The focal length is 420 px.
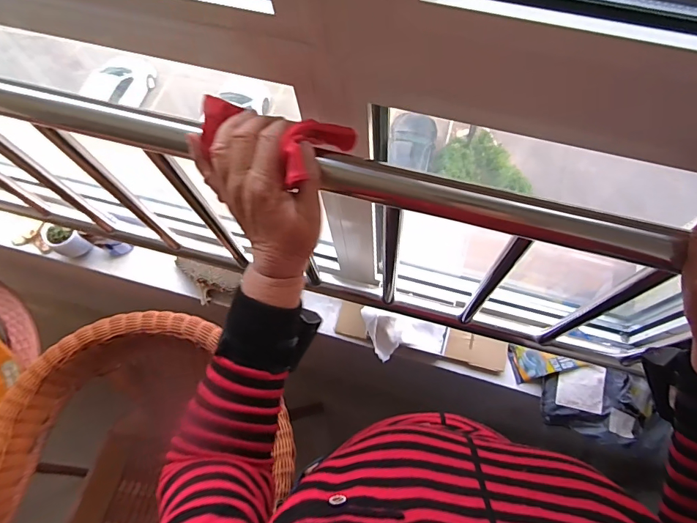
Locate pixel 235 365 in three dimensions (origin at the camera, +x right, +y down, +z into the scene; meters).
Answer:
(-0.103, 0.097, 0.399)

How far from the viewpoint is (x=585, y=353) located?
26.09 inches

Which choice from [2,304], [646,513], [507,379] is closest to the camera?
[646,513]

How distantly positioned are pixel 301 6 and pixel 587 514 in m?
0.433

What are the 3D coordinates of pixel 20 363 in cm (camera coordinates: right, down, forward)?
(-72.4, 22.8, 99.7)

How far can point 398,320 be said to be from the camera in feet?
2.550

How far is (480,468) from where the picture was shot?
0.325m

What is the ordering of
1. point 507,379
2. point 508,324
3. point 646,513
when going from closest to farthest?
point 646,513 < point 508,324 < point 507,379

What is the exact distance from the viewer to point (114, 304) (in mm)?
2027

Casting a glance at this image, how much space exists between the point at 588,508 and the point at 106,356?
3.030 ft

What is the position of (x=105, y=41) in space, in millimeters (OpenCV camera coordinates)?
(-283, -258, 516)

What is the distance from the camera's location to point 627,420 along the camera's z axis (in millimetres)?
697

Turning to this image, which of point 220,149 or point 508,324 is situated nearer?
point 220,149

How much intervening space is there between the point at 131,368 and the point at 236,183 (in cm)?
77.5

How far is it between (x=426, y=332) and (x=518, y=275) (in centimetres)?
23.2

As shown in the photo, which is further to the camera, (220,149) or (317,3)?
(220,149)

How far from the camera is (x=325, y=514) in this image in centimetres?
27.1

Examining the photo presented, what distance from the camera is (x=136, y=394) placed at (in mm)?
1026

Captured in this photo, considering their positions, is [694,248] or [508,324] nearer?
[694,248]

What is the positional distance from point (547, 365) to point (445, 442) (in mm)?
513

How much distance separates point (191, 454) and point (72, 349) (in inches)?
23.78

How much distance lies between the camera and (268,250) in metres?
0.379

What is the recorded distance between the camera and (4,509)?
87.1 cm
